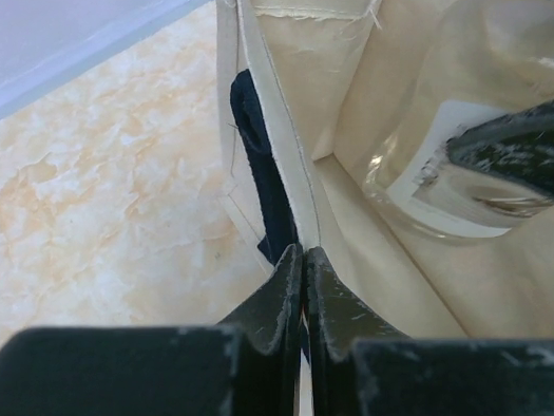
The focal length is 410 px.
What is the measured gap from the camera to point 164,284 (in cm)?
38.5

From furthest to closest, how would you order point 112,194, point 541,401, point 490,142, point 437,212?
1. point 112,194
2. point 437,212
3. point 490,142
4. point 541,401

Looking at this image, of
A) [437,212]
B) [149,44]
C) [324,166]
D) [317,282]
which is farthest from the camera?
[149,44]

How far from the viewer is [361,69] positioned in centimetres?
27.3

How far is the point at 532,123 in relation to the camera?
117mm

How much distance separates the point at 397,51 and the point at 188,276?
263mm

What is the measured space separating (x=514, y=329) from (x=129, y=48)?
47.6cm

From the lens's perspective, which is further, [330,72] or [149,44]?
[149,44]

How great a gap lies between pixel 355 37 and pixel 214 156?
22.9 cm

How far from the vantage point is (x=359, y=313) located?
87 millimetres

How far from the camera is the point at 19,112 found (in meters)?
0.45

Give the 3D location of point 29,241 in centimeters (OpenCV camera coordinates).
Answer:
(-23.3, 3.1, 40.1)

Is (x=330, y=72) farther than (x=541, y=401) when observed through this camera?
Yes

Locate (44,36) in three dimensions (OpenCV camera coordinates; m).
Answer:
(-0.247, -0.183, 0.450)

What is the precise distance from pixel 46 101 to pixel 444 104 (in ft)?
1.44

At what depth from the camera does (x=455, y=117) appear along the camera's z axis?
156 millimetres

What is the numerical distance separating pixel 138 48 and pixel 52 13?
8.8 centimetres

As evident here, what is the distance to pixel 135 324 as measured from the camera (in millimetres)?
373

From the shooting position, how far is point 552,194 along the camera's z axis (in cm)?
13.4

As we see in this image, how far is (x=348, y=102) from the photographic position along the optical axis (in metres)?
0.30

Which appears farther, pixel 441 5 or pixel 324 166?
pixel 324 166

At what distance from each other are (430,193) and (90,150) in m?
0.36

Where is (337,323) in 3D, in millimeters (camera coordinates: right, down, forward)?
(12, 23, 81)
